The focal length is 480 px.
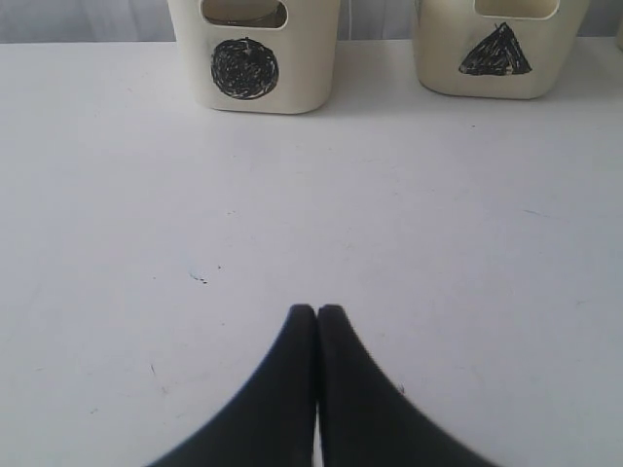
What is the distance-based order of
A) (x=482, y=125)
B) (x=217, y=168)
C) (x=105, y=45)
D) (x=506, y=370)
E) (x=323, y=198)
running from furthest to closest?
(x=105, y=45), (x=482, y=125), (x=217, y=168), (x=323, y=198), (x=506, y=370)

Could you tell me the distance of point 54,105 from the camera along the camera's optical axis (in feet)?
1.709

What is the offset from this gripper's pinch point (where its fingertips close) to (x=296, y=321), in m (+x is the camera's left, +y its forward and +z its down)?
(0.005, -0.014, -0.008)

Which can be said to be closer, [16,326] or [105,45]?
[16,326]

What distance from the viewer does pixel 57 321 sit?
30.0 cm

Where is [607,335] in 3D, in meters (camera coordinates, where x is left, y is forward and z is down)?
(-0.183, 0.298, 0.076)

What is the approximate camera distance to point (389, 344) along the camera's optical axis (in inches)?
11.38

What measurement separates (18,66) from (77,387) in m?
0.490

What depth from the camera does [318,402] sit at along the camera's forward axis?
9.6cm

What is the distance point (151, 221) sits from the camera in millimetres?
375

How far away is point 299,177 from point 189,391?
21.1 cm

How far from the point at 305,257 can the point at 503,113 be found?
0.998 feet

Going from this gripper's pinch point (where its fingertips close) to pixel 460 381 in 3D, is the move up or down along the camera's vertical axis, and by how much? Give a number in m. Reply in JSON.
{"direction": "down", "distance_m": 0.064}

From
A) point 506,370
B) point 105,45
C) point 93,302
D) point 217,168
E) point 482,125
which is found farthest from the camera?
point 105,45

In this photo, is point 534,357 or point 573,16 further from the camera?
point 573,16

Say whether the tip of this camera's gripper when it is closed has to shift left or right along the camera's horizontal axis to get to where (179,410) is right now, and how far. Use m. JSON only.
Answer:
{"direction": "left", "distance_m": 0.071}

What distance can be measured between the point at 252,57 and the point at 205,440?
432 mm

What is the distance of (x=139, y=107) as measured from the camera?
0.519m

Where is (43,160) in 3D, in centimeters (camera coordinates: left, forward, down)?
(24.2, 44.0, -4.7)

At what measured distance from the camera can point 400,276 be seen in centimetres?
33.2

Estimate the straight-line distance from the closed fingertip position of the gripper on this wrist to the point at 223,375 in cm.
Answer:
17.3

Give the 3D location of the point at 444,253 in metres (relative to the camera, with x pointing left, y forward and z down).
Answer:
(-0.098, 0.351, 0.030)

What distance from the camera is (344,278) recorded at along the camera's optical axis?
0.330 metres

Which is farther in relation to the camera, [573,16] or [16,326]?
[573,16]

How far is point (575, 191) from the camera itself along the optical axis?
1.351 feet

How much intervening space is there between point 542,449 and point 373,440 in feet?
0.747

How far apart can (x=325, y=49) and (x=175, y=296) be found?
28.5cm
